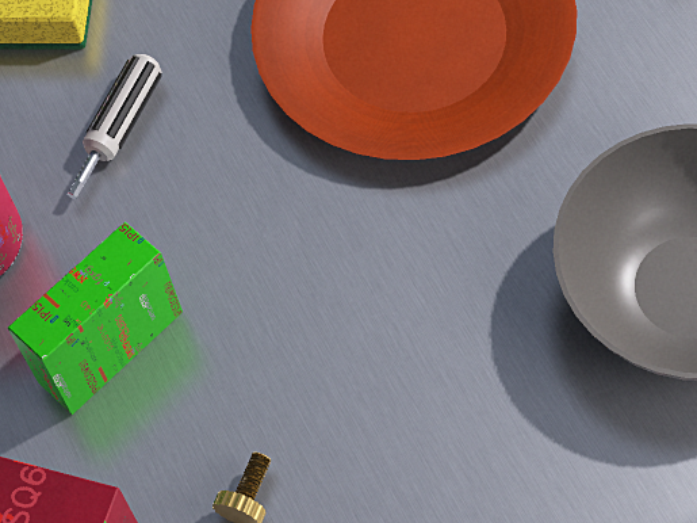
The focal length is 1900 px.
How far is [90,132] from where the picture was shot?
1162mm

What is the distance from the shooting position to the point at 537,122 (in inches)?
45.69

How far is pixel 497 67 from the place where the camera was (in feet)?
3.861

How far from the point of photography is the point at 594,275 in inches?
42.92

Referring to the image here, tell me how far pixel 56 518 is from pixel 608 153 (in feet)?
1.283

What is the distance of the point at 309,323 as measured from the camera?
111.0cm

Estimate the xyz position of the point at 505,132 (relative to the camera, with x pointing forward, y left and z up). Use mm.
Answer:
(1136, -94, 77)

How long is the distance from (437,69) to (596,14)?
0.107 metres

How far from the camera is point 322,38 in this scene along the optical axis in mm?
1199

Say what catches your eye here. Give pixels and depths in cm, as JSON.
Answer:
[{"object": "sponge", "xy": [12, 0], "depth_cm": 119.7}, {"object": "box", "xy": [96, 317], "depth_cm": 104.5}]

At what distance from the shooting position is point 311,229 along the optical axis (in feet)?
3.738

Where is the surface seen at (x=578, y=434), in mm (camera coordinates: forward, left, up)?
(1063, -129, -97)

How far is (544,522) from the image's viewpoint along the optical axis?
104.1cm
